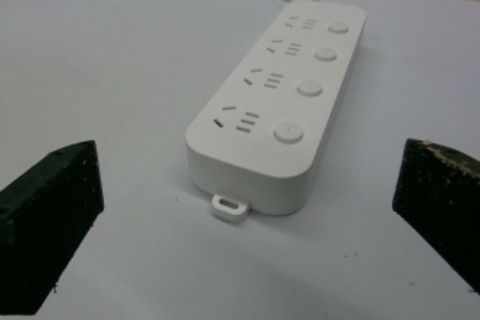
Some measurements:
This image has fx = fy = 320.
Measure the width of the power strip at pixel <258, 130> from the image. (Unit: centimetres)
~6.8 centimeters.

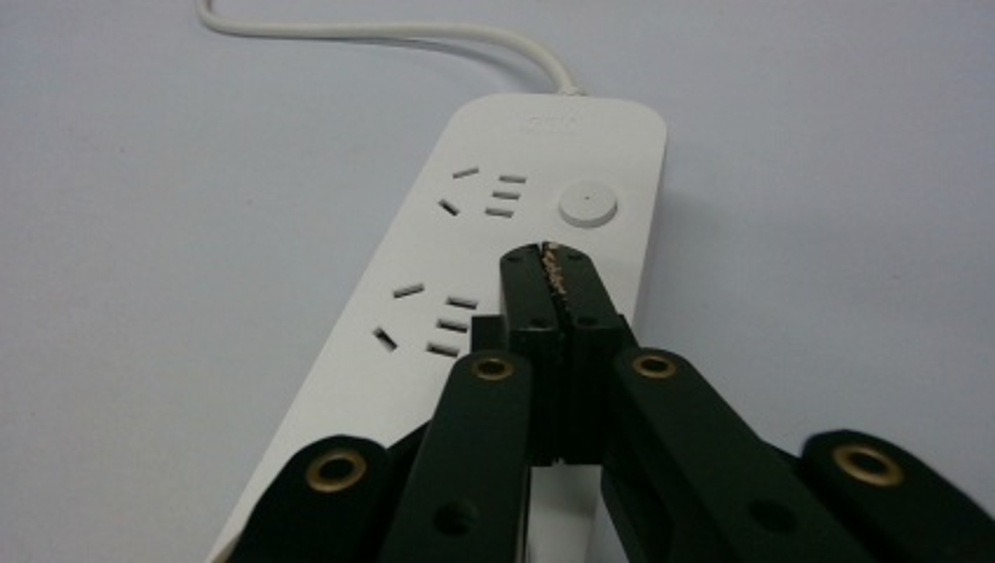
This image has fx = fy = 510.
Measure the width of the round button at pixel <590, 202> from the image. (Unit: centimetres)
~1.4 centimeters.

